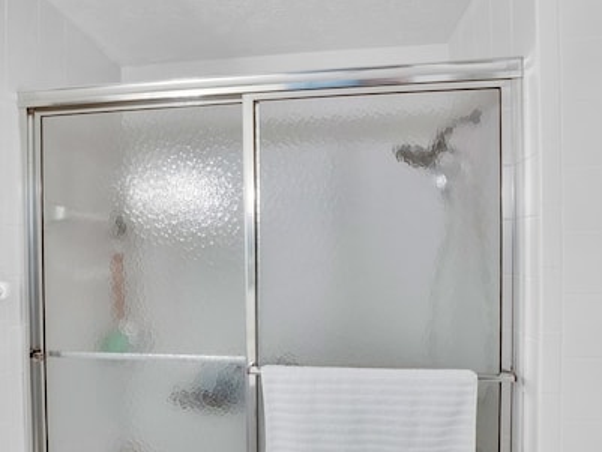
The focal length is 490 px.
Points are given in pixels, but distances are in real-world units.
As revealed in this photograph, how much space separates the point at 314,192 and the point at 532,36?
0.61 metres

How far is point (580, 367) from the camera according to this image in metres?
1.17

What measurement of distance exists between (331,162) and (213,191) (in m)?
0.32

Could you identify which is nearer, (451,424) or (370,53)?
(451,424)

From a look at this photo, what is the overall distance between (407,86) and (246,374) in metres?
0.85

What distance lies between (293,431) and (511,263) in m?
0.68

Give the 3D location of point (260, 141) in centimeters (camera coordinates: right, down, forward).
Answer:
(-11, -22, 131)

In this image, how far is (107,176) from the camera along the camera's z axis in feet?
4.50

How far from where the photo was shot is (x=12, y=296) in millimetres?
1325

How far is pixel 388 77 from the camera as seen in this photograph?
128 centimetres

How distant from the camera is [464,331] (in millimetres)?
1267

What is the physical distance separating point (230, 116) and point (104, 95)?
0.36m

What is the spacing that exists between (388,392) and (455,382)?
0.53ft

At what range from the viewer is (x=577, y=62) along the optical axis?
120cm

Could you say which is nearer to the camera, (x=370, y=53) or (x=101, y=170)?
(x=101, y=170)

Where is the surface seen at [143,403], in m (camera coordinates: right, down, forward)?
(-0.45, 0.51, 1.34)

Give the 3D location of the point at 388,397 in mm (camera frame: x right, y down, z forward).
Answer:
(210, 422, 1216)

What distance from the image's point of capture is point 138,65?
219cm

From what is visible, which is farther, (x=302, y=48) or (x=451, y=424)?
(x=302, y=48)

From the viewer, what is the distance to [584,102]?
1.19m

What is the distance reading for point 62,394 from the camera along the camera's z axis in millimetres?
1375
